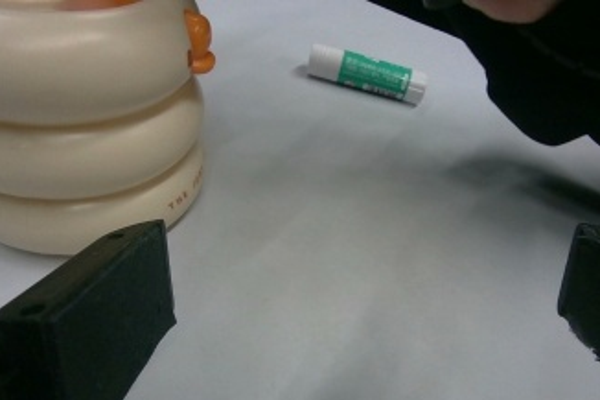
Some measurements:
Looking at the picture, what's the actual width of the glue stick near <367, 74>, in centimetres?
Looks like 3 centimetres.
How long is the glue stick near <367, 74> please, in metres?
Around 0.09 metres, longest side.
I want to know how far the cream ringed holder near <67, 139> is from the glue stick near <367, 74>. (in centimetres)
24 centimetres
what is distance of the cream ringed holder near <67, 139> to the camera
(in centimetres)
About 13 centimetres from the camera.
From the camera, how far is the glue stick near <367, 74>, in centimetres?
Roughly 32 centimetres.
